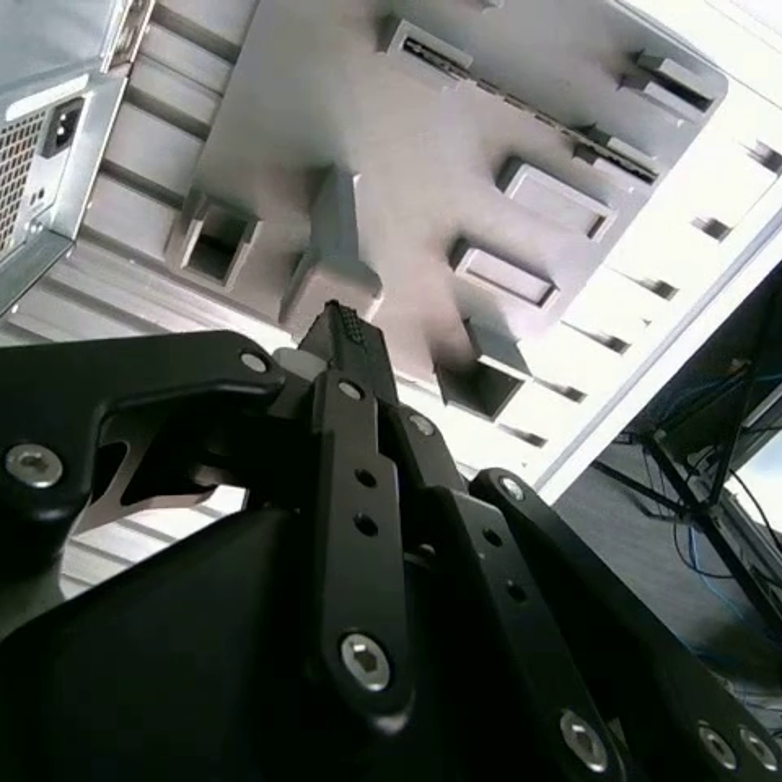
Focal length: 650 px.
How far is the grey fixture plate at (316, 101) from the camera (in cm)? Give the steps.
True size: about 21.5 cm
Edges: (232, 79), (622, 233)
Apparent size = sqrt((622 - 232)^2 + (233 - 79)^2) = 419 px
Depth = focal length * true size / apparent size = 650 * 21.5 / 419 = 33.4 cm
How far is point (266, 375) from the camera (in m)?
0.118
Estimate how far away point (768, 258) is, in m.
0.349
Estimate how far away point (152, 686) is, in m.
0.060
